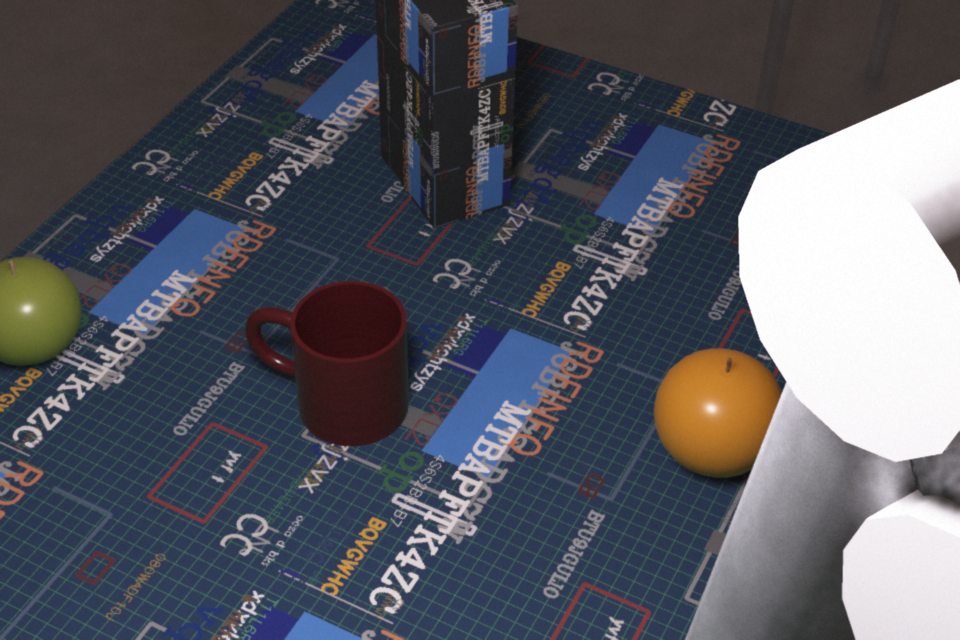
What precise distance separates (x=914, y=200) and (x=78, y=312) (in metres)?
0.71

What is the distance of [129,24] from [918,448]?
233.4cm

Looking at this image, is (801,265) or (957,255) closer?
(957,255)

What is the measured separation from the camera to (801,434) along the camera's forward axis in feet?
1.45

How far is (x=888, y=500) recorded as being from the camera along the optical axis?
0.43 metres

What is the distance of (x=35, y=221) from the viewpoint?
217.1 cm

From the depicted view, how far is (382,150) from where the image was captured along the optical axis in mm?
1127

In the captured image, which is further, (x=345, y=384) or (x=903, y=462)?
(x=345, y=384)

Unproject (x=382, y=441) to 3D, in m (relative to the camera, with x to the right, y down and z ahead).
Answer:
(-0.061, 0.076, 0.933)

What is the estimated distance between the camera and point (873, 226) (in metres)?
0.36

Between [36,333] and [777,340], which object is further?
[36,333]

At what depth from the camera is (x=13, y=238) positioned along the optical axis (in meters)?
2.14

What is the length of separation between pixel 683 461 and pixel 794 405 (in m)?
0.45

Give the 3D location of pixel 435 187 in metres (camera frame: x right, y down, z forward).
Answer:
(-0.031, -0.093, 1.050)

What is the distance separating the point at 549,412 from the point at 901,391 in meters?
0.59

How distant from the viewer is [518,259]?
1.05m

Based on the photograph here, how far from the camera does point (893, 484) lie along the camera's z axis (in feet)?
1.40
